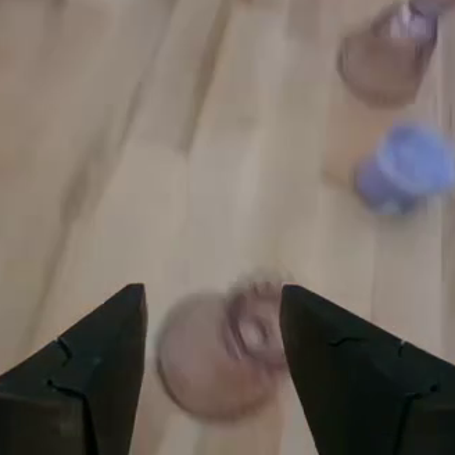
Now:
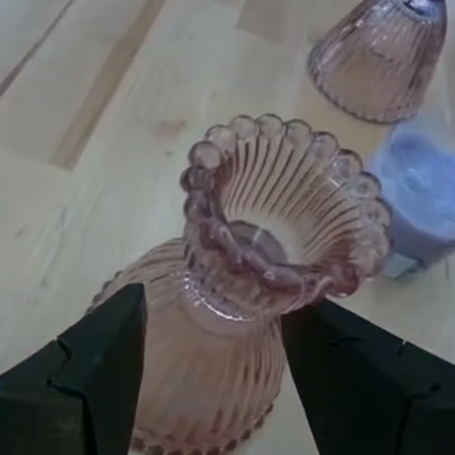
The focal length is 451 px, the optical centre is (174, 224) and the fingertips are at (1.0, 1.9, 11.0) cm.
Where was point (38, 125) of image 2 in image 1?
[165, 124]
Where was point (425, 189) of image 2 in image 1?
[409, 165]
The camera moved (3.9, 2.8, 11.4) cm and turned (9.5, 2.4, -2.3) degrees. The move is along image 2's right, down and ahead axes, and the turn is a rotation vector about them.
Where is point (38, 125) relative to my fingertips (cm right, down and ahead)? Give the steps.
In image 1: (165, 124)
Lens distortion: small
With the camera's turn undone = (165, 124) rotated by (-9.5, -2.4, 2.3) degrees = (149, 200)
Parallax in x = 149 - 38 = 111 px
Pixels from centre = 149 - 174 = -25 px
Depth = (focal length * move right - pixels from centre * move ahead) / parallax = (451 * 3.9 - (-25) * 11.4) / 111 = (1758.9 - (-285)) / 111 = 2043.9 / 111 = 18.4 cm
Right of the camera = (x - centre x) * depth / focal length = (38 - 174) * 18.4 / 451 = -5.5 cm
Down from the camera = (y - centre y) * depth / focal length = (125 - 224) * 18.4 / 451 = -4.0 cm
Offset = (right, down, depth) - fingertips = (-5.5, -4.0, 18.4) - (1.0, 1.9, 11.0) = (-6.5, -5.9, 7.4) cm
Between the fingers? no
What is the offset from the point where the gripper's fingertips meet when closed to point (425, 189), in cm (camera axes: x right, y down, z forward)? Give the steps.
In image 1: (409, 165)
Lens distortion: small
With the camera's turn undone = (409, 165) rotated by (-9.5, -2.4, 2.3) degrees = (385, 249)
Parallax in y = 249 - 189 = 60 px
Pixels from centre = 249 - 224 = 25 px
Depth = (focal length * move down - pixels from centre * move ahead) / parallax = (451 * 2.8 - 25 * 11.4) / 60 = (1262.8 - 285) / 60 = 977.8 / 60 = 16.3 cm
Right of the camera = (x - centre x) * depth / focal length = (425 - 174) * 16.3 / 451 = 9.1 cm
Down from the camera = (y - centre y) * depth / focal length = (189 - 224) * 16.3 / 451 = -1.3 cm
Offset = (right, down, depth) - fingertips = (9.1, -1.3, 16.3) - (1.0, 1.9, 11.0) = (8.1, -3.2, 5.3) cm
Between the fingers? no
